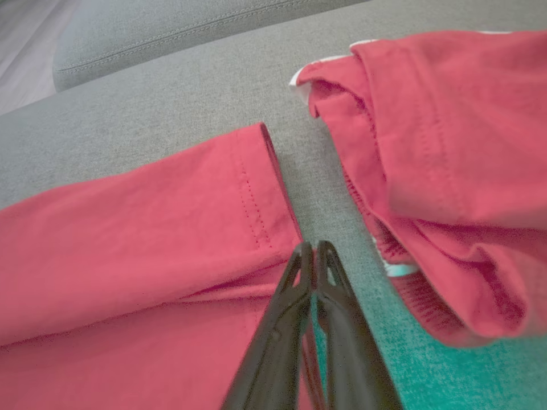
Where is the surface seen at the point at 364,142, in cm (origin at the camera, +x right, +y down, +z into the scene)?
(2.9, -2.0, 8.9)

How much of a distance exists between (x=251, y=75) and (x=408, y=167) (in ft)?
0.556

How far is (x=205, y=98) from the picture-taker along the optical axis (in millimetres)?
207

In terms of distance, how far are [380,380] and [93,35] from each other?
1.770ft

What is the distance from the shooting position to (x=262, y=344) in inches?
2.49

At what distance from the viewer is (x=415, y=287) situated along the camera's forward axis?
0.096 m

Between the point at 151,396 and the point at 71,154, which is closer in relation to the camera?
the point at 151,396

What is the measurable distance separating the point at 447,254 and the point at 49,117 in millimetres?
315

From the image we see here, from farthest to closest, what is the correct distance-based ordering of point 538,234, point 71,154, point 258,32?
point 258,32 > point 71,154 > point 538,234

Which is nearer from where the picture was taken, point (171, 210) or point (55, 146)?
point (171, 210)

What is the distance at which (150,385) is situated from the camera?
0.103 m

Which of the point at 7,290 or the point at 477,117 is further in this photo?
the point at 7,290

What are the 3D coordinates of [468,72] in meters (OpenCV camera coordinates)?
(0.073, -0.051, 0.100)

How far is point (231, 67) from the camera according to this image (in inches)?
8.99

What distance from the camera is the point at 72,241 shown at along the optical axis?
0.136 metres

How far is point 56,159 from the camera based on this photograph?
211mm

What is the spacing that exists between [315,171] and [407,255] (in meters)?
0.075

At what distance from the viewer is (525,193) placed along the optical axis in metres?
0.064

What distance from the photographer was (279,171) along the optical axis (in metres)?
0.144

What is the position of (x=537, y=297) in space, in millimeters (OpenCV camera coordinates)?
(62, 22, 56)

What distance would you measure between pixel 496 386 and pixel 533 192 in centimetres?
6.9

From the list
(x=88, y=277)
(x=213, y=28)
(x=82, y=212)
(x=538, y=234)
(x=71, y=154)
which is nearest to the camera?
(x=538, y=234)

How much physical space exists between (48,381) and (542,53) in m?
0.246
